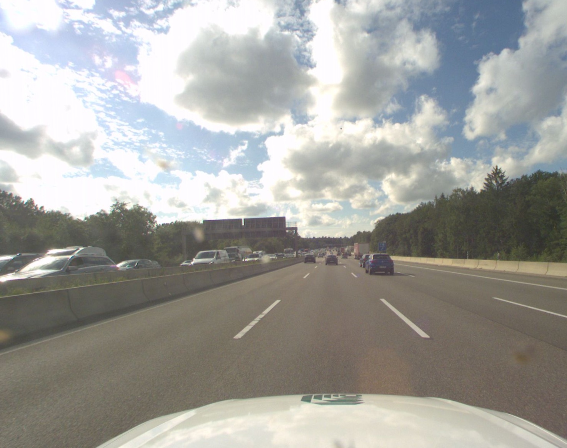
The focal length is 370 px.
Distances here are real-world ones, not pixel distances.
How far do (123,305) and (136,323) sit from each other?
295cm

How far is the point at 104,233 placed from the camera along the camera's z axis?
216 feet

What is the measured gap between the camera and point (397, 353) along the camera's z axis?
536cm

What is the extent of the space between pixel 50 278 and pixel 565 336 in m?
12.1

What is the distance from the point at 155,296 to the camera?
43.8 feet

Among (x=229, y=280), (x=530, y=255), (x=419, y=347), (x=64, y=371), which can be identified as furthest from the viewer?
(x=530, y=255)

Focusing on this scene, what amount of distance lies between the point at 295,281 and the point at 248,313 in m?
11.4

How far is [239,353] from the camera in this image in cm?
584

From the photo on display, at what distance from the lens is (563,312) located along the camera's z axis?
8.31m

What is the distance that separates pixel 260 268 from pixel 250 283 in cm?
1213

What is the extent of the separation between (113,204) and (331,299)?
65.8 metres

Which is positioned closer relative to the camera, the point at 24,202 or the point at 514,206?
the point at 514,206

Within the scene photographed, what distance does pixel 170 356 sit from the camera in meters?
5.84

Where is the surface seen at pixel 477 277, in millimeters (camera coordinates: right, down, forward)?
(11383, 3097, 20467)

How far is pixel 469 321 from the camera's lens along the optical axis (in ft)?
24.9

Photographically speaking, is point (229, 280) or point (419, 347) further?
point (229, 280)

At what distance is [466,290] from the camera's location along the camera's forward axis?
13.9m

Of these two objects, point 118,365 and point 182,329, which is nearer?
point 118,365

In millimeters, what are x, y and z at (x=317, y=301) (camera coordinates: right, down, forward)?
(1161, 2528, 12111)

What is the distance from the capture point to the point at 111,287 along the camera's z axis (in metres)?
11.2

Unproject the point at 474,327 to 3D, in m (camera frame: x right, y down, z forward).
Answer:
(3.81, 2.04, 6.89)

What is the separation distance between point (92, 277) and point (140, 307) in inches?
79.2

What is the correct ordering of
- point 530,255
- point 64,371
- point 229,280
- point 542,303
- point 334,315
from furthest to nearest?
point 530,255
point 229,280
point 542,303
point 334,315
point 64,371
